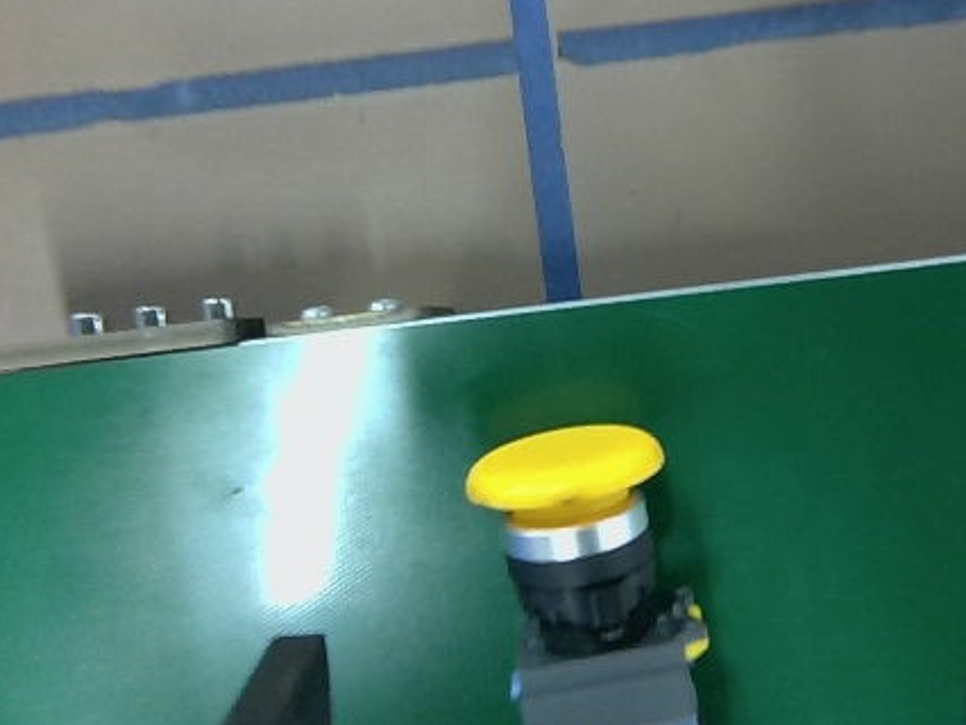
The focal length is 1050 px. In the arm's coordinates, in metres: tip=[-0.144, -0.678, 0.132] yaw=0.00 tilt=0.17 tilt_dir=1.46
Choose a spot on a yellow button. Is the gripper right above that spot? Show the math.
Yellow button: pixel (563, 476)
Spot straight below the gripper: (636, 576)
Error right in the picture ~ -0.014 m
Error up in the picture ~ 0.020 m
Picture right, in the arm's axes = (cos(yaw), sin(yaw)) = (cos(0.00), sin(0.00)) = (1.000, 0.000)
Picture up, in the arm's axes = (-sin(yaw), cos(yaw)) = (0.000, 1.000)
Move = error right * picture right + error up * picture up = -0.014 * (1.000, 0.000) + 0.020 * (0.000, 1.000) = (-0.014, 0.020) m
Target = tip + move = (-0.144, -0.678) + (-0.014, 0.020) = (-0.158, -0.658) m
Distance to move = sqrt((-0.014)**2 + 0.020**2) = 0.024 m
Lined up (within 0.02 m)? 0.024 >= 0.02, so no
